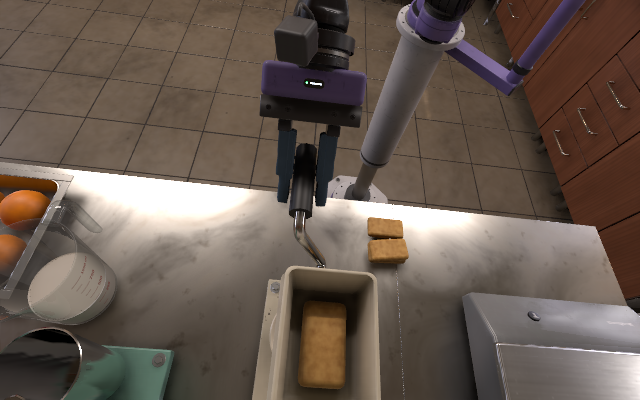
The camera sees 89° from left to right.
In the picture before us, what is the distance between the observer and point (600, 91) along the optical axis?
4.972 ft

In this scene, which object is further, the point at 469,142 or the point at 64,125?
the point at 469,142

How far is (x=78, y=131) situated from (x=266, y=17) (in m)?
1.453

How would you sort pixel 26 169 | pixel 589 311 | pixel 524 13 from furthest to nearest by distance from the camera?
pixel 524 13, pixel 26 169, pixel 589 311

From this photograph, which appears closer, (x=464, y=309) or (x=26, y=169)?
(x=464, y=309)

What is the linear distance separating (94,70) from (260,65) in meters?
0.961

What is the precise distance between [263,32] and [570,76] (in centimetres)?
186.6

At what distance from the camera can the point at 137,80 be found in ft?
6.209

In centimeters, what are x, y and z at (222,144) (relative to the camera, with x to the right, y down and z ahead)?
(-52.3, -29.8, 173.7)

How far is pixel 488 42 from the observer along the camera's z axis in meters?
2.506

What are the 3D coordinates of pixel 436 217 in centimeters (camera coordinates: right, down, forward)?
(23.9, 3.6, 66.4)

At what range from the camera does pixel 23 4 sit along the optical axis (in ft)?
6.899

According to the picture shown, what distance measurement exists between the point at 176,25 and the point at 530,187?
2450 mm

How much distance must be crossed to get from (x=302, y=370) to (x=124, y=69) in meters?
2.213

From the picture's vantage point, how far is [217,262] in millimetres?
566

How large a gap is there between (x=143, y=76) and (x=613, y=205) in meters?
2.484

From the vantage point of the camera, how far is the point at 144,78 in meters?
1.907

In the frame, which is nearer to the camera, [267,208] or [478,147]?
[267,208]

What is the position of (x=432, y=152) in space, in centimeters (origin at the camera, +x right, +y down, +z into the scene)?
(65.4, -27.6, 188.2)

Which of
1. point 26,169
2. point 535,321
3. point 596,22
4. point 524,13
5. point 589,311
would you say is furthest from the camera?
point 524,13

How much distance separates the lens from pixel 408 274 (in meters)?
0.596

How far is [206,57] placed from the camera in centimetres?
205.6

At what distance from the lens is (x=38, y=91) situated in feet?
5.813
